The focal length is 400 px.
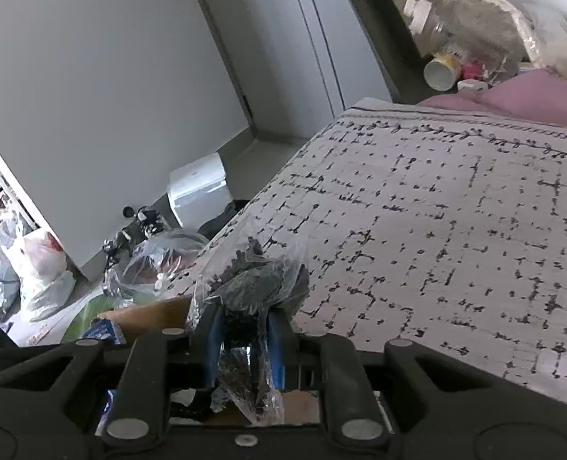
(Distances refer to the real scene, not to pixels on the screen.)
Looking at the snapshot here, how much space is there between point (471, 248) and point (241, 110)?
1.425m

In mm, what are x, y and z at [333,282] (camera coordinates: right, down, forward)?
(49, 51, 385)

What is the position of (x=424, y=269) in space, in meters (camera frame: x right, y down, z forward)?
(0.132, 0.038, 0.358)

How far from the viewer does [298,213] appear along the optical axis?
1.532 feet

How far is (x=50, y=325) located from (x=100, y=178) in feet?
1.784

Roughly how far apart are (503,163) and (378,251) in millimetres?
189

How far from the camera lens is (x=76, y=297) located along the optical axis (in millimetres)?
1244

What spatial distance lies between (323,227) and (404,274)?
0.113m

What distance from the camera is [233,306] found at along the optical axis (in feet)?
0.457

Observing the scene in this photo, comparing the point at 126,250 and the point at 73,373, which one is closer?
the point at 73,373

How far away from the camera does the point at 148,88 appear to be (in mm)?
1290

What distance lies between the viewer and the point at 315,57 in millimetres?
1238

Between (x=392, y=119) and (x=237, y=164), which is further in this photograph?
(x=237, y=164)

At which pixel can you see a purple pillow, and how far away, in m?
(544, 102), 0.474 m

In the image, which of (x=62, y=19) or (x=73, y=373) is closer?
(x=73, y=373)

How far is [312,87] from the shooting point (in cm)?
134.1

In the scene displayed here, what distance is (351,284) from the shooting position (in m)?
0.376

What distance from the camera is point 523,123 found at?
443 millimetres
